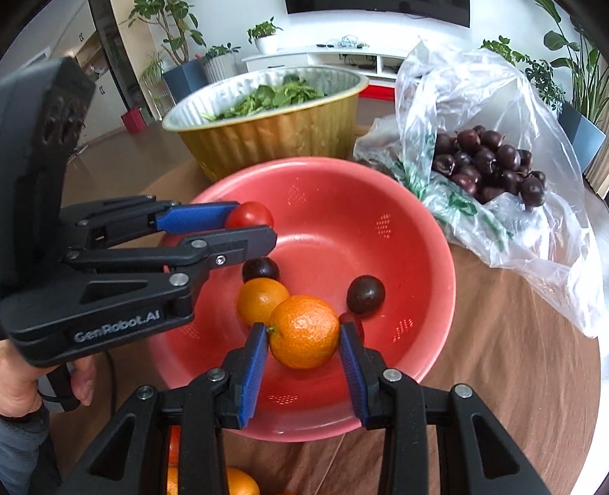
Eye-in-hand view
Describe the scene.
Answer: Two black grippers with blue tips work over a red bowl of round fruits on a brown table. A gold bowl of leafy greens and a plastic bag of dark fruits sit behind it. Potted plants, a white cabinet and a screen are in the background.
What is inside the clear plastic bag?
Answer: Dark red, cherry-like fruits
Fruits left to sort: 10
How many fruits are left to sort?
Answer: 10 fruits
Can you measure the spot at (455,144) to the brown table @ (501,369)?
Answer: 21.8 cm
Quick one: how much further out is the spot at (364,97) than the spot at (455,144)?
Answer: 128.2 cm
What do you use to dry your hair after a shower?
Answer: A towel or hair dryer
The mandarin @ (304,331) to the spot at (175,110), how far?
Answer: 29.3 cm
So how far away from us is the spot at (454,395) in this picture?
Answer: 5.8 cm
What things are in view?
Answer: Bowls, round fruits, leafy greens, plastic bag, grippers, table, plants, TV
